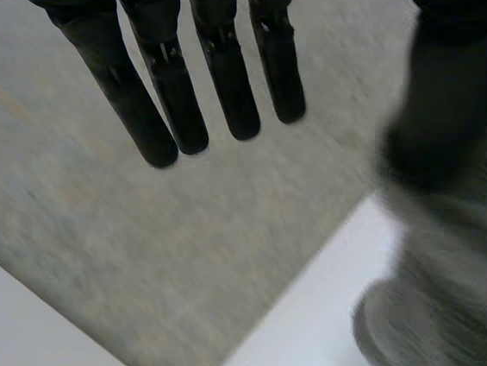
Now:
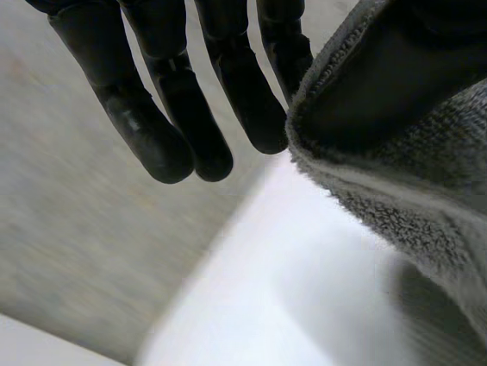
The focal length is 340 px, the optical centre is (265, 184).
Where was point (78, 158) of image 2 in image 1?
[168, 212]
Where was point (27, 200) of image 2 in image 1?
[124, 244]
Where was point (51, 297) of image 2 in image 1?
[129, 330]
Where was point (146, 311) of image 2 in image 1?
[205, 359]
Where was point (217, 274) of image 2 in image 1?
[274, 334]
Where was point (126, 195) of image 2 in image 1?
[202, 248]
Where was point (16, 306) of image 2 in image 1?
[103, 333]
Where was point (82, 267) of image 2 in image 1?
[158, 307]
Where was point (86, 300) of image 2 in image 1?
[157, 339]
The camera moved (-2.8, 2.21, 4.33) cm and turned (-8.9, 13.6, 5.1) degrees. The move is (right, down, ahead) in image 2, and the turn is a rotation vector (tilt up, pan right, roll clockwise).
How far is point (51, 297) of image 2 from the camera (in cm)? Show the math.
Match in image 1: (129, 330)
Lens distortion: small
With the camera's turn undone = (129, 330) rotated by (8.9, -13.6, -5.1) degrees = (49, 301)
Shift in y = 301 − 297 = 4 px, too small to triangulate
Depth ≈ 53.8 cm
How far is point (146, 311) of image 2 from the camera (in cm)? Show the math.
Match in image 1: (205, 359)
Lens distortion: small
With the camera's turn undone = (205, 359) rotated by (8.9, -13.6, -5.1) degrees = (138, 314)
Shift in x = 138 − 146 = -8 px, too small to triangulate
Depth ≈ 59.7 cm
